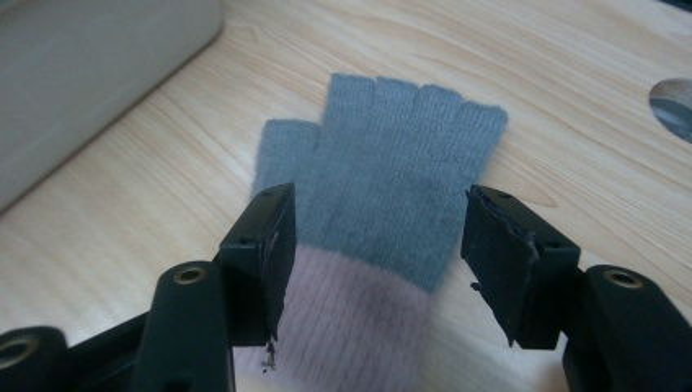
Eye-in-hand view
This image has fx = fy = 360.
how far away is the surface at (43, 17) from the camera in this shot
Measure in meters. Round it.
It's roughly 0.13 m from the lens.
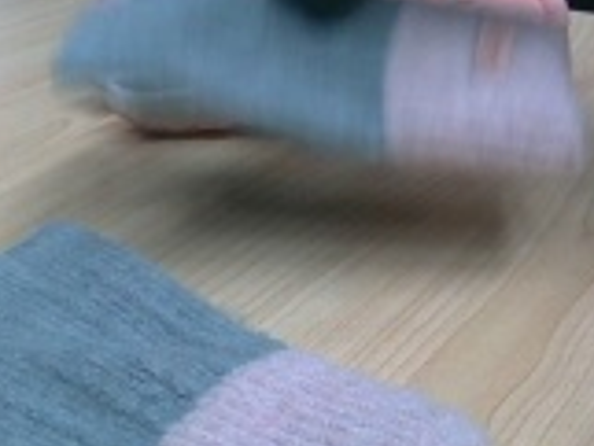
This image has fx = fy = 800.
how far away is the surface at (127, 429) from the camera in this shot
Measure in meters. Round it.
It's roughly 0.17 m from the lens.
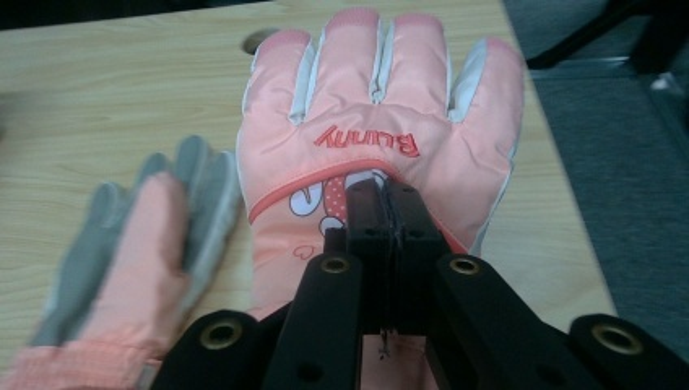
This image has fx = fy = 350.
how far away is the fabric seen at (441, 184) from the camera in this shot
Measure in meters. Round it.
It's roughly 0.12 m from the lens.
